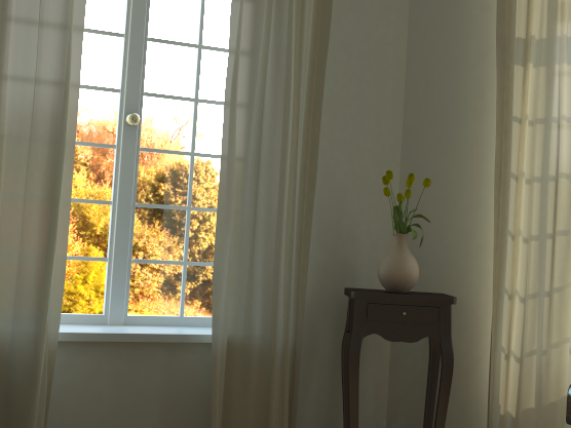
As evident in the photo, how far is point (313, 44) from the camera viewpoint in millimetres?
4620

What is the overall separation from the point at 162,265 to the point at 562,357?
208 cm

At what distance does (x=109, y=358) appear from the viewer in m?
4.36

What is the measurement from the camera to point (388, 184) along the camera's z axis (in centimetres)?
494

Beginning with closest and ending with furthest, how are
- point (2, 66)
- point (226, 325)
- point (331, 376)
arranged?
1. point (2, 66)
2. point (226, 325)
3. point (331, 376)

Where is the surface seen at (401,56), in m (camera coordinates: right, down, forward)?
(0.64, -0.86, 4.97)

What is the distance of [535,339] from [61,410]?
230 centimetres

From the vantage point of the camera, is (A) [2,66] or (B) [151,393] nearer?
(A) [2,66]

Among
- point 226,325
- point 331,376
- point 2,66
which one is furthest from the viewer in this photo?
point 331,376

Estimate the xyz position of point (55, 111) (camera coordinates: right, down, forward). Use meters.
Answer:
(-1.01, -0.45, 4.03)

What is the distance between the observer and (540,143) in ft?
14.8

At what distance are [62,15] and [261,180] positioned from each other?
3.97ft

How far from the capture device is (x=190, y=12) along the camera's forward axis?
4844 millimetres

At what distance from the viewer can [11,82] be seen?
13.3ft

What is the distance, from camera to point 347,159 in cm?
485

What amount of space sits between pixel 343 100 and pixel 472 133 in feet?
2.34

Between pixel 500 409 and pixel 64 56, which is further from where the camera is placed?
pixel 500 409

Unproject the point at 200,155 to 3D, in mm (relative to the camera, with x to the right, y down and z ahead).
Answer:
(-452, -313, 4860)

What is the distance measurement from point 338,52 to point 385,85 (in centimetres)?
33

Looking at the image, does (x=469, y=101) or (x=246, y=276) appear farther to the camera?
(x=469, y=101)

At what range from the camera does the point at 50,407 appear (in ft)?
14.0

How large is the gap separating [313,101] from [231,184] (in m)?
0.61

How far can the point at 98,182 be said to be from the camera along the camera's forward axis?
466 cm
